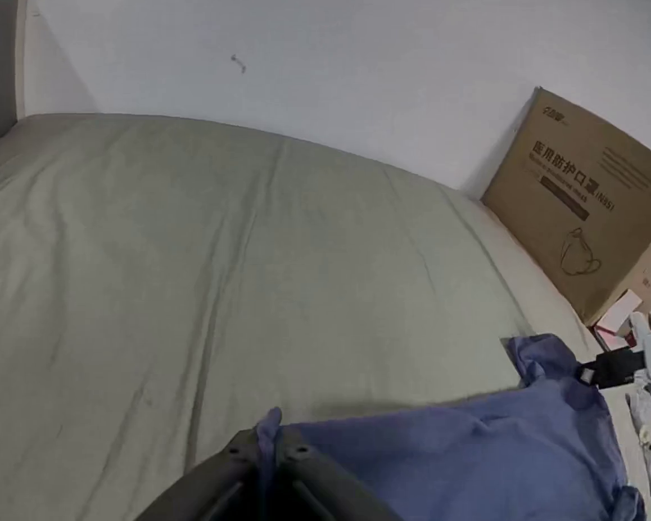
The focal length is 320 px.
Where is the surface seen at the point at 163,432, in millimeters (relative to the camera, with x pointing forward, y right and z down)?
(174, -106, 115)

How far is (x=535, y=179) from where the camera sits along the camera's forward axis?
91.2 cm

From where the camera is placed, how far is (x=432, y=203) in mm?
781

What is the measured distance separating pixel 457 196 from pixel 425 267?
60.2 cm

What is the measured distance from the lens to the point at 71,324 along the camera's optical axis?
20.2 centimetres

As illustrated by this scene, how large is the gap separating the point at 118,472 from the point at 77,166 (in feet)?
1.55

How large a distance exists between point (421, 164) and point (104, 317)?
98.6 cm

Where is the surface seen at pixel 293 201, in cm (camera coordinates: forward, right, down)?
(50.5, -4.9, -9.4)

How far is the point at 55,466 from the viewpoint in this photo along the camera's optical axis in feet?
0.39

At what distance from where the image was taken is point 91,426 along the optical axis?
0.502 ft

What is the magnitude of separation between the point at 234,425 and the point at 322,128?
816 millimetres

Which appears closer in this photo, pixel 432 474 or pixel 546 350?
pixel 432 474

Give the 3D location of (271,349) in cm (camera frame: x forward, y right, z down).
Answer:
(26.6, -4.6, 7.7)

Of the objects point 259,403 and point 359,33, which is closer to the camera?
point 259,403

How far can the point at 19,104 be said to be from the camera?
0.51m

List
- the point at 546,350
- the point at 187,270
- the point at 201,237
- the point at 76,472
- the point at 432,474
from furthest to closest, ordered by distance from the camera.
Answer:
the point at 546,350 → the point at 201,237 → the point at 187,270 → the point at 432,474 → the point at 76,472

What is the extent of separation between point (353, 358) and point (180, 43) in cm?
79.2

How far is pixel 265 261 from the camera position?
35.9 cm

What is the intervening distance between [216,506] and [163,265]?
0.932 feet

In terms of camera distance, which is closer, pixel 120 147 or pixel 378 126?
pixel 120 147

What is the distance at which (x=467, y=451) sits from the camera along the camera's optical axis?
238mm

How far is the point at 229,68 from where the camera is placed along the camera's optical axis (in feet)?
2.27

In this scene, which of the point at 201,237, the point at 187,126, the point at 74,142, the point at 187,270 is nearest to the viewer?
the point at 187,270
